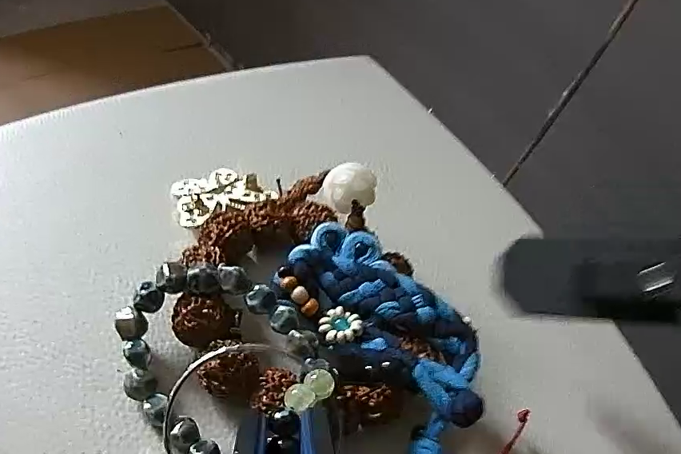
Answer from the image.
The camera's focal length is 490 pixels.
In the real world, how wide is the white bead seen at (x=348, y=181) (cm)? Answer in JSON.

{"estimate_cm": 1.9}

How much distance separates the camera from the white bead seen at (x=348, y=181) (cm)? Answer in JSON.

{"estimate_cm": 16.8}

